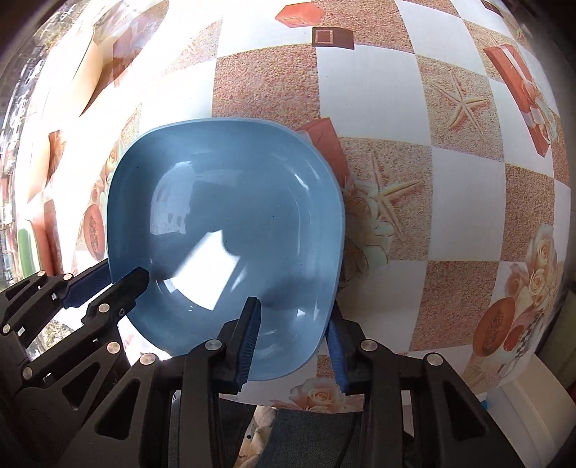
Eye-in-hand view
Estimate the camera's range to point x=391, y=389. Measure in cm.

5.1 cm

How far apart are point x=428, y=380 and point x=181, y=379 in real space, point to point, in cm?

7.9 cm

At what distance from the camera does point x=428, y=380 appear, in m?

0.050 m

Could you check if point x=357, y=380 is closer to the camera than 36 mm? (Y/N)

N

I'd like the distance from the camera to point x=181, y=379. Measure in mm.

56 mm

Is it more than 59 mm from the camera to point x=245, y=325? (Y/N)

Y

